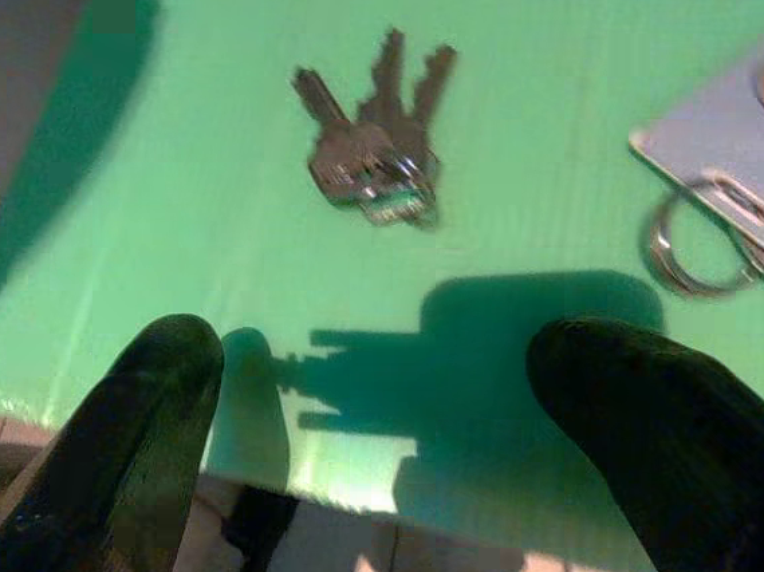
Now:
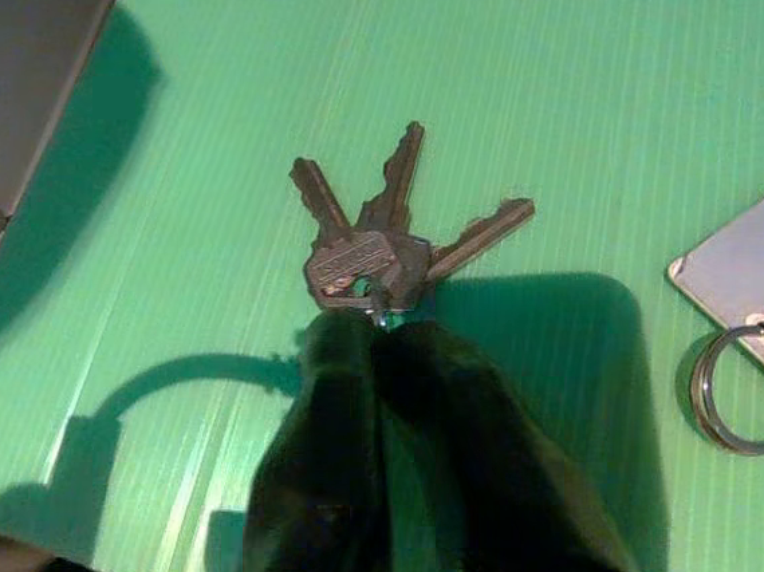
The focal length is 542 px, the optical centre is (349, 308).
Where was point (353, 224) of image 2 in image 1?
[351, 120]
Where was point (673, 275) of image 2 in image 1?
[635, 142]
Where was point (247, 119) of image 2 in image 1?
[245, 39]
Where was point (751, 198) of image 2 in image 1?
[707, 71]
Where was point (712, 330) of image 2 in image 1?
[670, 189]
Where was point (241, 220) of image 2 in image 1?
[243, 125]
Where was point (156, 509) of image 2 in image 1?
hidden
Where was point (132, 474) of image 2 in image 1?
hidden
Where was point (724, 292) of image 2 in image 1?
[682, 151]
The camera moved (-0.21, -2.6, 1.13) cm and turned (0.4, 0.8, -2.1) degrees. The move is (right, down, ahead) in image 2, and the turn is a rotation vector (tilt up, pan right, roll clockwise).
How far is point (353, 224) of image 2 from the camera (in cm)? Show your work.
In image 1: (351, 120)
Lens distortion: small
Corrected for the turn = (351, 120) rotated by (-0.4, -0.8, 2.1) degrees = (350, 124)
Parallax in y = 124 − 224 = -100 px
Pixels from centre = 124 − 308 = -184 px
Depth = (focal length × move down − pixels from centre × move ahead) ÷ parallax = (542 × (-2.6) − (-184) × 1.13) ÷ (-100) = (-1409.2 − (-207.92)) ÷ (-100) = -1201.28 ÷ (-100) = 12.0 cm
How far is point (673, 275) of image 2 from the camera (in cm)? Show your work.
In image 1: (635, 142)
Lens distortion: small
Corrected for the turn = (635, 142) rotated by (-0.4, -0.8, 2.1) degrees = (631, 158)
Parallax in y = 158 − 275 = -117 px
Pixels from centre = 158 − 308 = -150 px
Depth = (focal length × move down − pixels from centre × move ahead) ÷ parallax = (542 × (-2.6) − (-150) × 1.13) ÷ (-117) = (-1409.2 − (-169.5)) ÷ (-117) = -1239.7 ÷ (-117) = 10.6 cm
